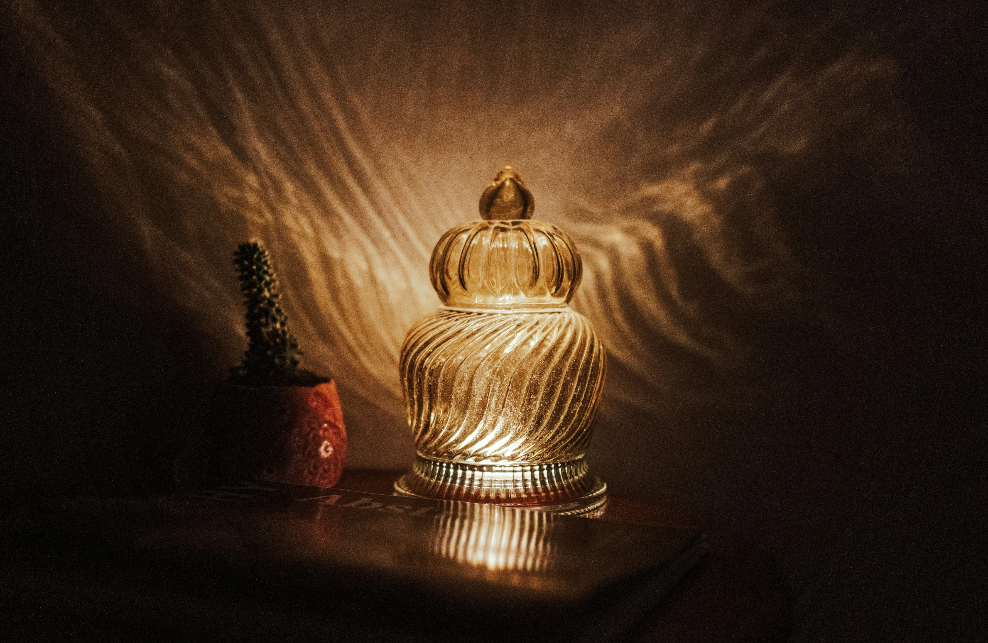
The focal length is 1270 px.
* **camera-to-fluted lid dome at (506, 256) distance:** 70.6 centimetres
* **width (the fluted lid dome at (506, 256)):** 8.2 centimetres
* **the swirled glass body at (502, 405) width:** 11.4 centimetres
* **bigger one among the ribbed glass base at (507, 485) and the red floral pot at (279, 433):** The ribbed glass base
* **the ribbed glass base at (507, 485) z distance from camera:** 69.7 centimetres
